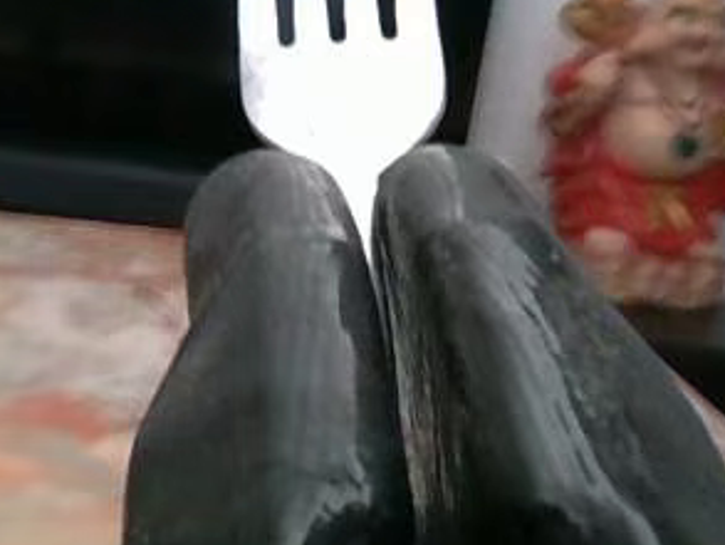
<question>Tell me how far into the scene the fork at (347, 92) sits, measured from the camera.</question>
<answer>11.4 cm</answer>
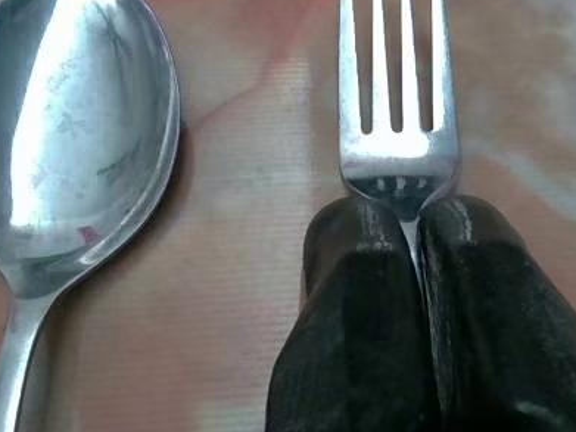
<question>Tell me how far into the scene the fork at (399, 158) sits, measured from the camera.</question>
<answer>12.0 cm</answer>
